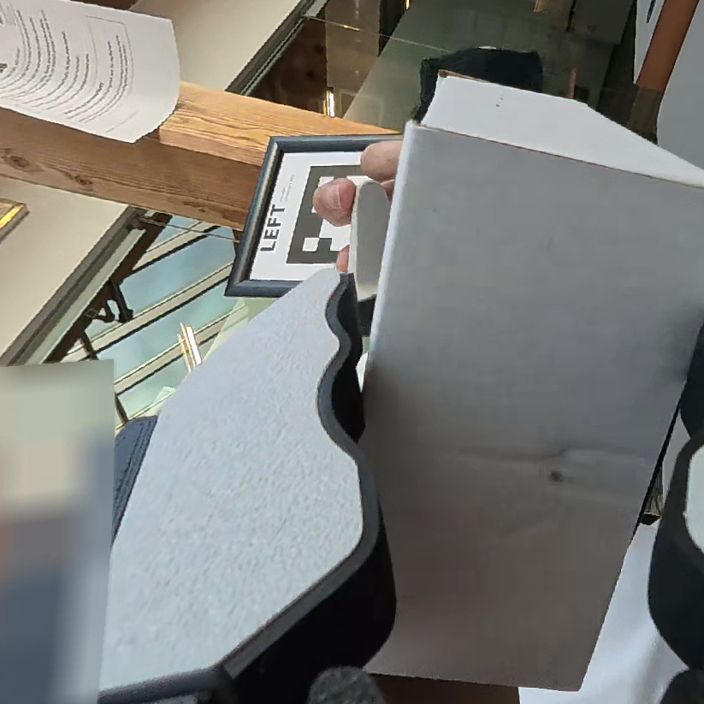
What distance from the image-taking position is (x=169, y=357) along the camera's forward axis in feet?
14.198

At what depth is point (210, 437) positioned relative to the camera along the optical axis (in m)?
0.094

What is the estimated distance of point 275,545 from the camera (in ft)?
0.256

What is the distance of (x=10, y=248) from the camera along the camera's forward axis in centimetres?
291.4

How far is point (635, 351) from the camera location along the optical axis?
0.344 feet

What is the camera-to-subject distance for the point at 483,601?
0.426ft
